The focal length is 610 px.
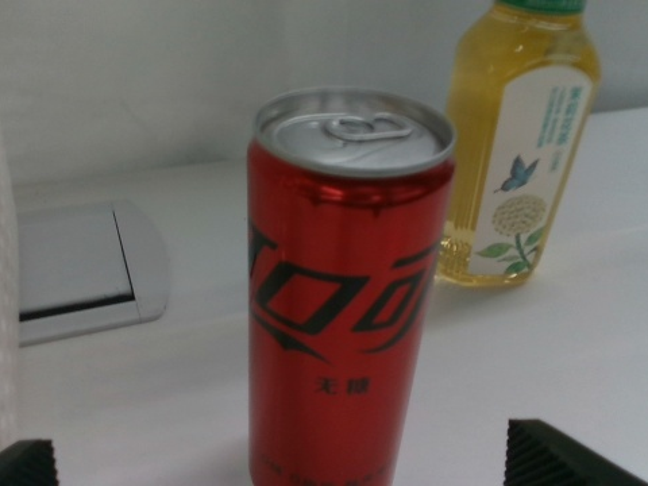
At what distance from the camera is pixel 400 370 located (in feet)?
0.618

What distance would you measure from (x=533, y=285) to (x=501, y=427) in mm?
103

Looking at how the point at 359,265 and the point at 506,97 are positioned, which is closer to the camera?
the point at 359,265

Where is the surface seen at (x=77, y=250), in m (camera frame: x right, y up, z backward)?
(-0.133, -0.004, -0.327)

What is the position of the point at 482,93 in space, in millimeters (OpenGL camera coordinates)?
(71, 67, -279)

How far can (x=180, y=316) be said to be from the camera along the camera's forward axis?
290 mm

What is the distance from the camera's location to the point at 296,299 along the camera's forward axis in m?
0.163

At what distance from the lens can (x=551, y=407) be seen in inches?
10.27

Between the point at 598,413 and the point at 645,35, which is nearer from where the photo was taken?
the point at 598,413

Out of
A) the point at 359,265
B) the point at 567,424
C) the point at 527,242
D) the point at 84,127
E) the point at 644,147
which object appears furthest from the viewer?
the point at 644,147

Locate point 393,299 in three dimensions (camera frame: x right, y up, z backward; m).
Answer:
(0.019, -0.015, -0.164)

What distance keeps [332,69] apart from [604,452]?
30.8cm

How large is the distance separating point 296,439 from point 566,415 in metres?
0.124

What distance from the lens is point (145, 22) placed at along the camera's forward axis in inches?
14.54

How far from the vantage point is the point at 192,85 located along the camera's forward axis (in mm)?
406

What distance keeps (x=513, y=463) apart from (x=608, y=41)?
0.515 m

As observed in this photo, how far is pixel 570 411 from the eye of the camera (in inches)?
10.23

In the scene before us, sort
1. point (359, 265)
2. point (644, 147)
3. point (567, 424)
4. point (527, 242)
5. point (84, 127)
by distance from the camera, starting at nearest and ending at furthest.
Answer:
point (359, 265) < point (567, 424) < point (527, 242) < point (84, 127) < point (644, 147)

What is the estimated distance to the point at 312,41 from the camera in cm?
42.6

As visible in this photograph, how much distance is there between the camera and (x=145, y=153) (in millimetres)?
421

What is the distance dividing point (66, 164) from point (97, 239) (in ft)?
0.306

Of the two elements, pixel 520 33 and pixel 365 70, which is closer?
pixel 520 33
